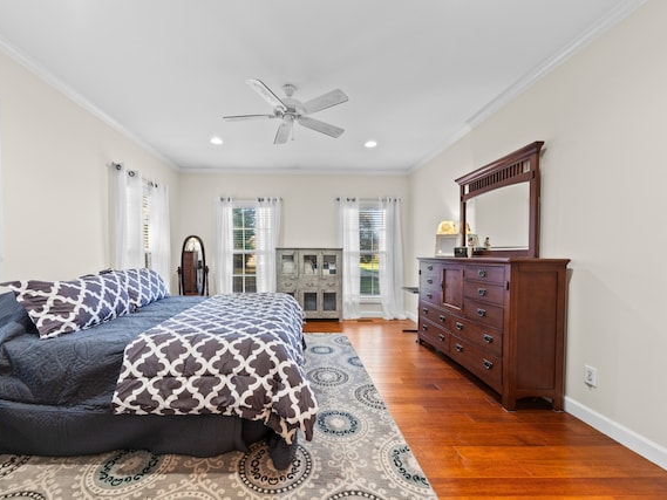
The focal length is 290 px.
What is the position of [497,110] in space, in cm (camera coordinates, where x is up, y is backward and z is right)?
(135, -287, 159)

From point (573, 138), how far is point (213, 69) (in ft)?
8.84

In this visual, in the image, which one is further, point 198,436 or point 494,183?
point 494,183

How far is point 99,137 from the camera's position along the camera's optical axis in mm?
2980

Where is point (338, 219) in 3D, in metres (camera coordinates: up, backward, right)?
(0.53, -5.15, 0.08)

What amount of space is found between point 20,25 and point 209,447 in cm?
283

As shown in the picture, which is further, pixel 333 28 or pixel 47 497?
pixel 333 28

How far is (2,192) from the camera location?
6.60ft

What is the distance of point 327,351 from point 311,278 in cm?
174

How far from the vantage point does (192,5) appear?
5.48 ft

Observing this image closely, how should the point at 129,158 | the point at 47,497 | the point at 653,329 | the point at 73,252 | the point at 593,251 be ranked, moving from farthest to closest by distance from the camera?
the point at 129,158 → the point at 73,252 → the point at 593,251 → the point at 653,329 → the point at 47,497

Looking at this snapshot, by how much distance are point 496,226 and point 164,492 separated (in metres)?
3.13

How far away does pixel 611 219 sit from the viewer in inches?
72.4

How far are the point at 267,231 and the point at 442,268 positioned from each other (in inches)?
120

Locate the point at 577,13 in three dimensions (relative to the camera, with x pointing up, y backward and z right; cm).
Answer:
(141, -177, 145)

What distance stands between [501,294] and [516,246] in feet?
2.13

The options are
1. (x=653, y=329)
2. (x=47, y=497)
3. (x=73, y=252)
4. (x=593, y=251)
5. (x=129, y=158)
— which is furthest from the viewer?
(x=129, y=158)

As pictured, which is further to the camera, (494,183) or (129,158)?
(129,158)

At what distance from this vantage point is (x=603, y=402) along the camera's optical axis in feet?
6.15

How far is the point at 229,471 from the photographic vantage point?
1.50 m

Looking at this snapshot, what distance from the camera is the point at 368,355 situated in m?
3.22

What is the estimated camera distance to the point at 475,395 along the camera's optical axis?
2362 millimetres

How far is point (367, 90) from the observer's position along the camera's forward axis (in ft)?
8.49
